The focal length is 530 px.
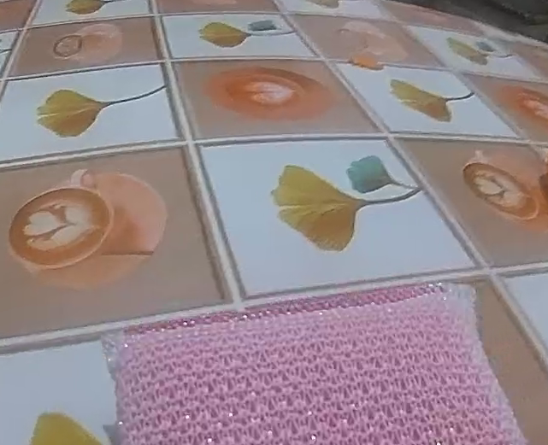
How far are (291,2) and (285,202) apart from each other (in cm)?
28.8

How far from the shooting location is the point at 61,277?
0.166 m

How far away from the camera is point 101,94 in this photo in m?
0.267

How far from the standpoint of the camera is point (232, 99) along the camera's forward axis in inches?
10.82

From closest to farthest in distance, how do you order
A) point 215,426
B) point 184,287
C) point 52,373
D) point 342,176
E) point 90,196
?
point 215,426
point 52,373
point 184,287
point 90,196
point 342,176

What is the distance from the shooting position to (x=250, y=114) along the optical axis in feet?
0.867

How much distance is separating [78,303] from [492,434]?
126 mm

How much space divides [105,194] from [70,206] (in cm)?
1.5

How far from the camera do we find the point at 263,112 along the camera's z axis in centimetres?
26.8

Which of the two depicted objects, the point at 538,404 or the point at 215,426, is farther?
the point at 538,404

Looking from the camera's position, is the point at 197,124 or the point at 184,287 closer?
the point at 184,287

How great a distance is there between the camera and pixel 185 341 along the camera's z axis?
4.23 inches

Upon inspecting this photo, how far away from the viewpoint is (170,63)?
0.304m

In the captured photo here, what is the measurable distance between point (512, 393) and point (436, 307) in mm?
66

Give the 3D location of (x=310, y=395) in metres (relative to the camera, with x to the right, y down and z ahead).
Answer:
(0.007, 0.032, 0.095)

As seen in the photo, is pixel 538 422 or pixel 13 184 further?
pixel 13 184

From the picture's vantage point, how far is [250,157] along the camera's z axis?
0.233m

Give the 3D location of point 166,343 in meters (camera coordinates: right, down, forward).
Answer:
(-0.023, 0.025, 0.108)

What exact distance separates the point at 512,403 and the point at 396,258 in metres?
0.070

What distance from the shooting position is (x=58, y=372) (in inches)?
5.40

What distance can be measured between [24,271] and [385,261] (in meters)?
0.129

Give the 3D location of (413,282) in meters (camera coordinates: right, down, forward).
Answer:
(0.050, 0.021, 0.184)

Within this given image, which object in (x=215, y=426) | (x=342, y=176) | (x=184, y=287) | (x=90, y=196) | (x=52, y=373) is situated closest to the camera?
(x=215, y=426)
